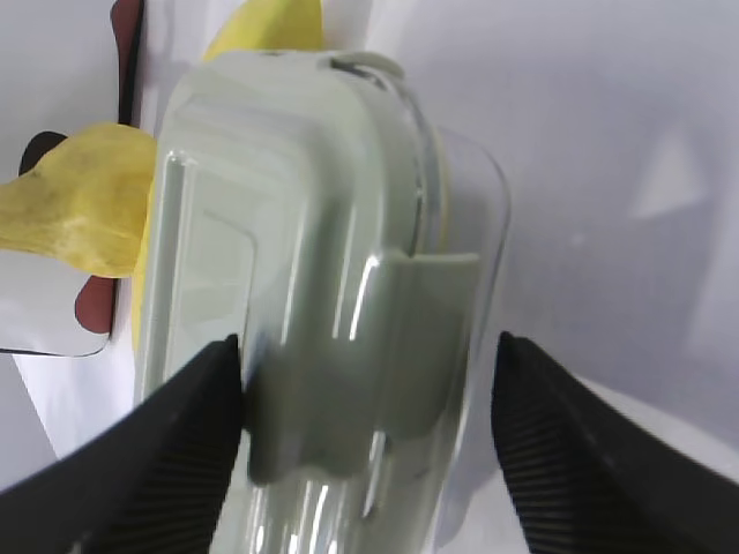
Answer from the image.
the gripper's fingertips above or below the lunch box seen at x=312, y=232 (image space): below
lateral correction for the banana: left
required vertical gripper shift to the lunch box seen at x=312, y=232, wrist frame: 1.5 inches up
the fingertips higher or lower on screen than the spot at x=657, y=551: higher
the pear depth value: 9.7 inches
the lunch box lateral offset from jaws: 0.3 inches to the left
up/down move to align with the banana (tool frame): 2.6 inches up
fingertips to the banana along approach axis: 3.7 inches
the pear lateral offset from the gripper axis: 4.7 inches to the left
